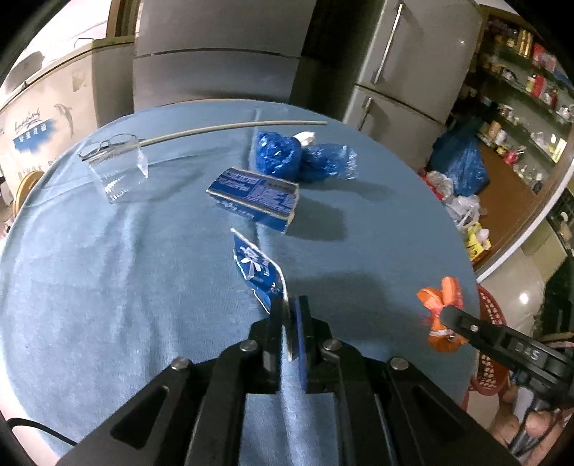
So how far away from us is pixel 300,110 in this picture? 56.6 centimetres
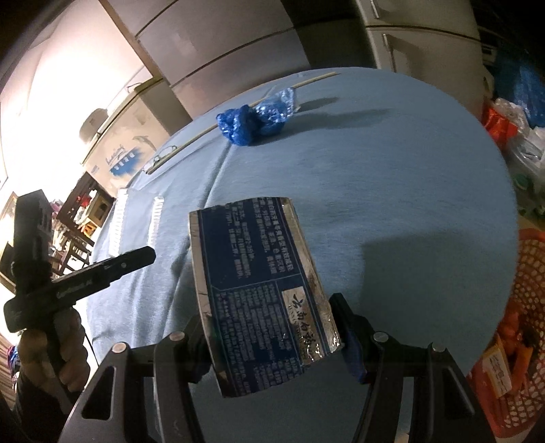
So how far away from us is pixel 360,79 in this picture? 33.2 centimetres
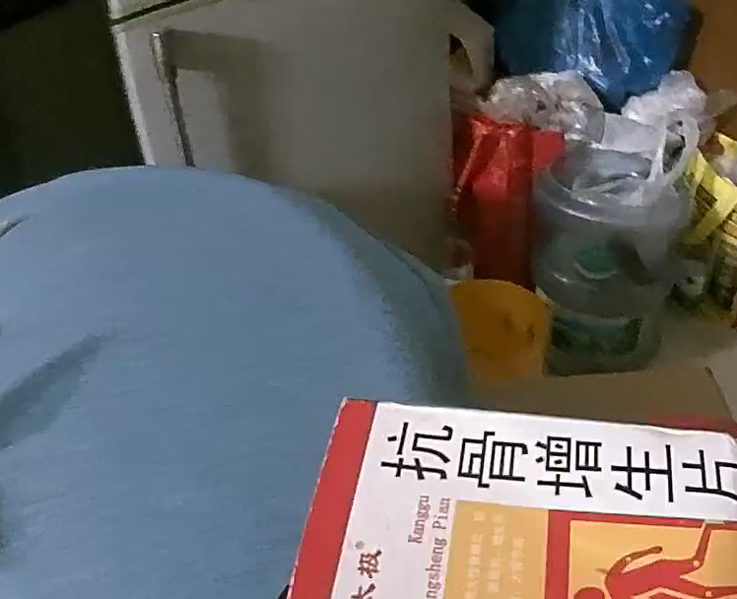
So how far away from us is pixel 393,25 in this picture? 88.1 centimetres
